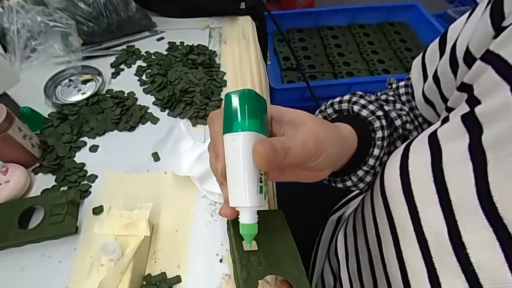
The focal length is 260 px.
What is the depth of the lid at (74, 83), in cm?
38.0
